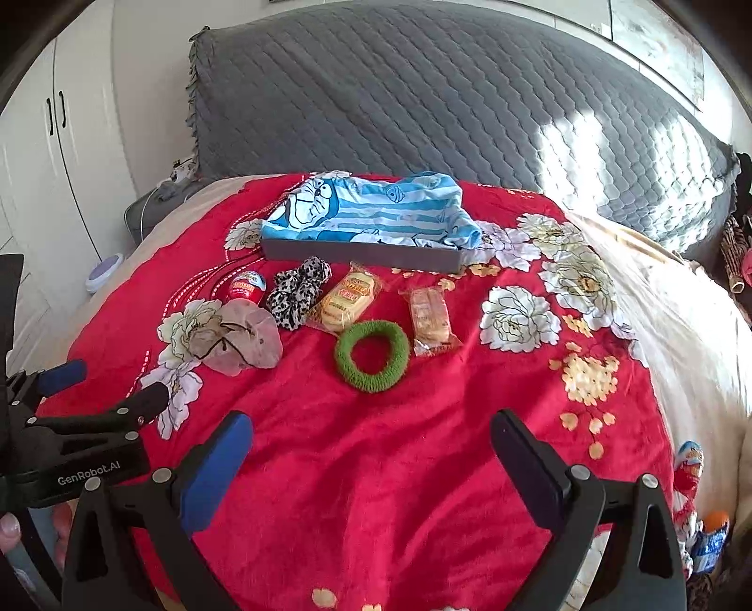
Which one is less deep in the scene, the grey quilted headboard or the green scrunchie? Answer in a sentence.

I'd say the green scrunchie.

To pick up the green scrunchie, how wide is it across? Answer in cm. Tell me briefly.

7.2cm, roughly.

Kindly provide the distance between the green scrunchie at pixel (382, 380) and the grey quilted headboard at pixel (466, 92). Answer in cm. Tell me briefly.

roughly 74.6cm

